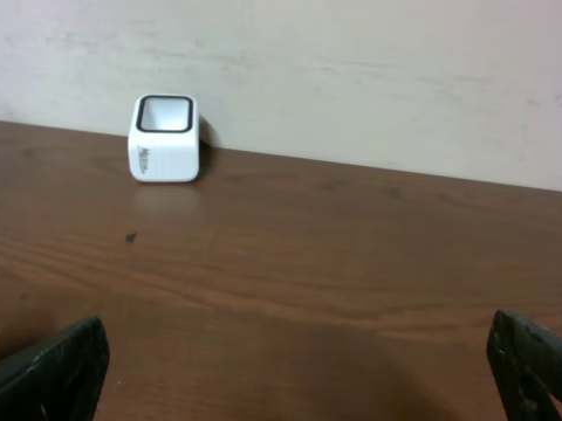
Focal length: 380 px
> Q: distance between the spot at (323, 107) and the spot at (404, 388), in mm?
About 397 mm apart.
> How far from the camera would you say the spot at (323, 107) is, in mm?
Approximately 552 mm.
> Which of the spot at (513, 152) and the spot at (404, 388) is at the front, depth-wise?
The spot at (404, 388).
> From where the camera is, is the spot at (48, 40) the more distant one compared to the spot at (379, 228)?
yes
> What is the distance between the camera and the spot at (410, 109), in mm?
I'd say 533 mm.
